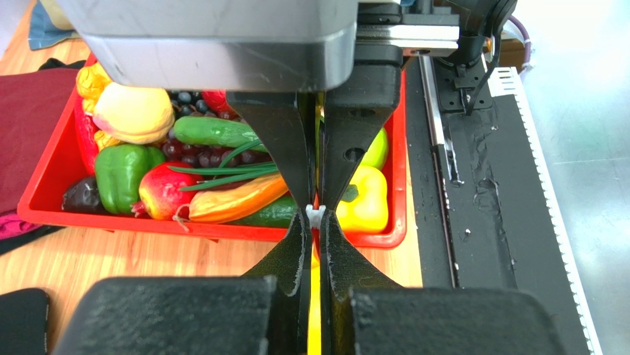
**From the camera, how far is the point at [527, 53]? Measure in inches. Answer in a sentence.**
The point at [527, 53] sits about 18.1 in away.

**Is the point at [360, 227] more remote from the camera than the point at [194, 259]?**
Nope

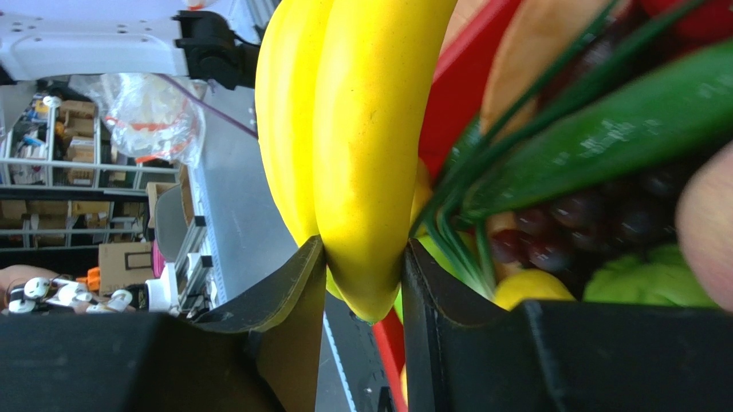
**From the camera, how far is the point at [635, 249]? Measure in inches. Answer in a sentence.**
The point at [635, 249] sits about 6.5 in away.

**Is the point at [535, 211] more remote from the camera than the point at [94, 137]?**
Nope

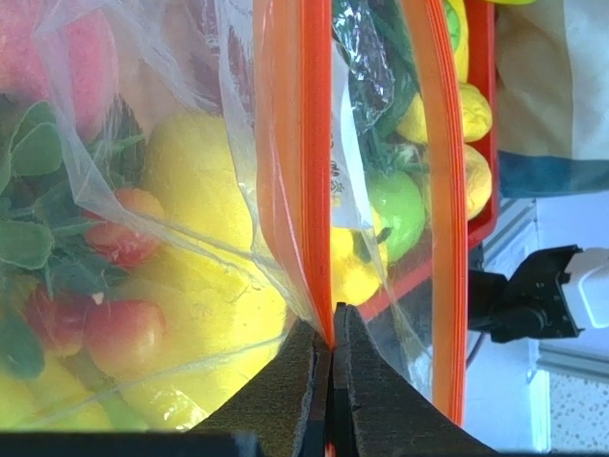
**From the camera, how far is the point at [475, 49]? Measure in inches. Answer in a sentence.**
The point at [475, 49] sits about 20.8 in away.

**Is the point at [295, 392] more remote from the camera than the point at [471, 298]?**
Nope

